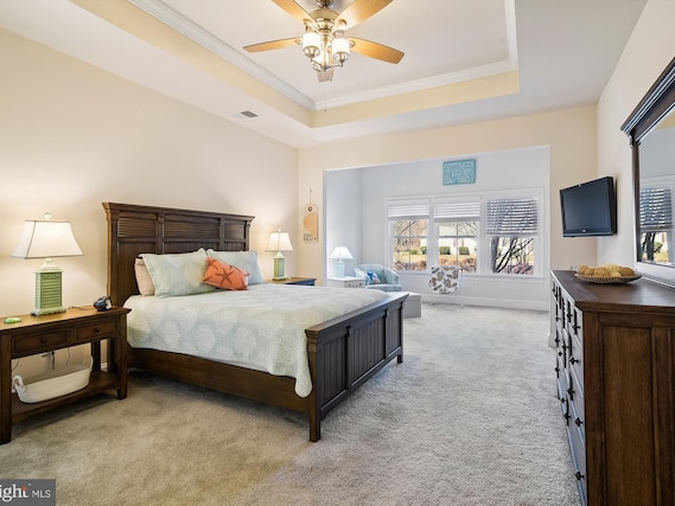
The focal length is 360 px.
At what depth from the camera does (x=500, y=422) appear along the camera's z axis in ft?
7.81

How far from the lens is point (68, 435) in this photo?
2344 millimetres

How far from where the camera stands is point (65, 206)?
10.3 ft

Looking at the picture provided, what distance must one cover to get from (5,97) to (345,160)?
3749mm

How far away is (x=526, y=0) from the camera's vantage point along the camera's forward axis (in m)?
2.25

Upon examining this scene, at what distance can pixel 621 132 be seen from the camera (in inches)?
109

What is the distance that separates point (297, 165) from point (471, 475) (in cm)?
499

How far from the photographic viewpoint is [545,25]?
250cm

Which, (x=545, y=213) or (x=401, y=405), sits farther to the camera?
(x=545, y=213)

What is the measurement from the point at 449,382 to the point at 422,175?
16.6ft

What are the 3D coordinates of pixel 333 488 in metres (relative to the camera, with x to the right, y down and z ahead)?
(-0.01, 1.16, 1.77)

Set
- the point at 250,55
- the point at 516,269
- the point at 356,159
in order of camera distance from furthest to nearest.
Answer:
the point at 516,269, the point at 356,159, the point at 250,55

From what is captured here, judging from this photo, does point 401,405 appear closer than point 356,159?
Yes

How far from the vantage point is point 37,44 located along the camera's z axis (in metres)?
2.94

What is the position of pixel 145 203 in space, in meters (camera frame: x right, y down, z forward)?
(-1.94, -0.50, 3.74)

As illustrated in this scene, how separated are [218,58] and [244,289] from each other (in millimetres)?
2294

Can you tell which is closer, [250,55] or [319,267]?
[250,55]

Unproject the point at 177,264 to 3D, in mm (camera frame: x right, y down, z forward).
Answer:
(-1494, 112, 3444)

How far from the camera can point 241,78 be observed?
3824mm

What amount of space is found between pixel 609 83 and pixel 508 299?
412cm

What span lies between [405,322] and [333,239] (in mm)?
2264

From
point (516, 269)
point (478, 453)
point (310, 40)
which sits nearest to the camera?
point (478, 453)

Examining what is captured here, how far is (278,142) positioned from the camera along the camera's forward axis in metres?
5.47
